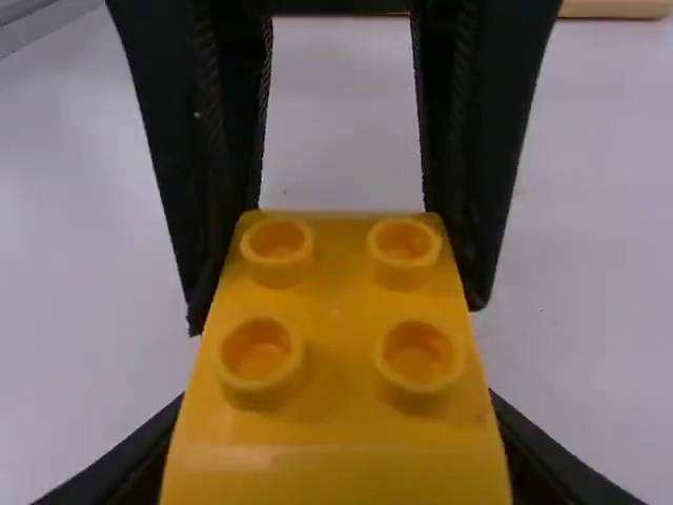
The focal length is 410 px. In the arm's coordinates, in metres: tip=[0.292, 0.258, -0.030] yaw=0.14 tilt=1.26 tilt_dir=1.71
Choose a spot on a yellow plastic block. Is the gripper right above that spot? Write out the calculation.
Yellow plastic block: at (338, 389)
Going straight down, the gripper lands at: (340, 408)
Error right in the image ≈ -0.001 m
Error up in the image ≈ -0.020 m (as if seen from straight overhead; perspective puts the point's pixel above the landing spot)
Image right, in the arm's axes = (cos(yaw), sin(yaw)) = (cos(0.14), sin(0.14)) = (0.990, 0.140)
Image up, in the arm's axes = (-sin(yaw), cos(yaw)) = (-0.140, 0.990)
Move = error right × image right + error up × image up = -0.001 × (0.990, 0.140) + (-0.020) × (-0.140, 0.990) = (0.002, -0.020) m
Goal = tip + move = (0.292, 0.258) + (0.002, -0.020) = (0.294, 0.238) m
Distance to move = √(0.002² + (-0.020)²) = 0.02010 m
Lined up (within 0.02 m)? 0.02010 ≥ 0.02, so no
